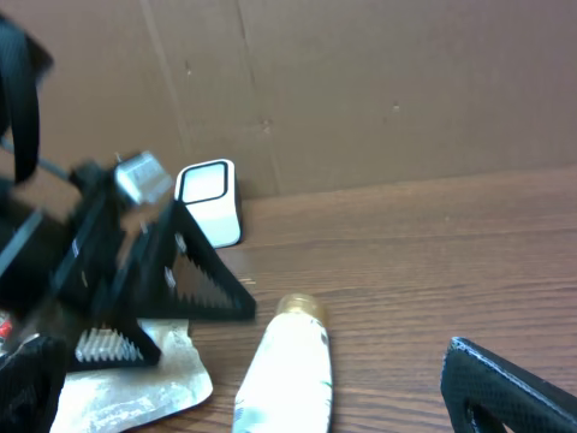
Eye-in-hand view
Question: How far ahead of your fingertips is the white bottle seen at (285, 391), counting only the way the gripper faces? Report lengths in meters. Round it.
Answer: about 0.10m

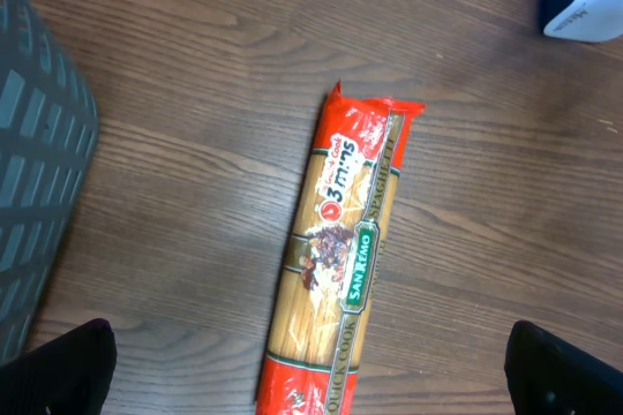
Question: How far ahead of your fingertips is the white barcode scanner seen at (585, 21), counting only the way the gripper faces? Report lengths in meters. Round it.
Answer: about 0.34m

